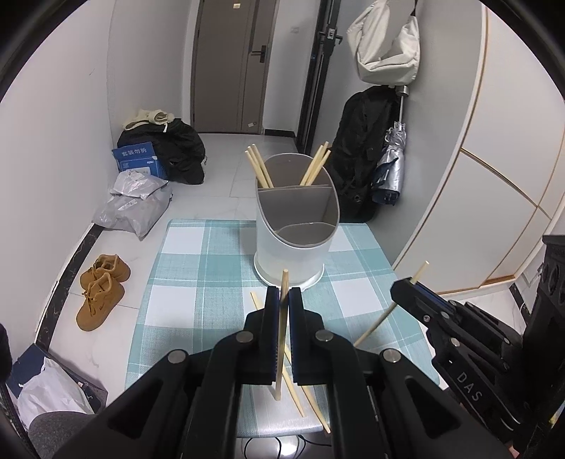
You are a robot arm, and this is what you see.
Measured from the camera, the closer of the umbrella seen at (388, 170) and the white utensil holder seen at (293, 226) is the white utensil holder.
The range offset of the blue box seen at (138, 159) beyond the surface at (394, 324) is 707 millimeters.
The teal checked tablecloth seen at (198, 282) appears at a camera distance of 320 millimeters.
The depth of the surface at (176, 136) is 1082 millimeters.
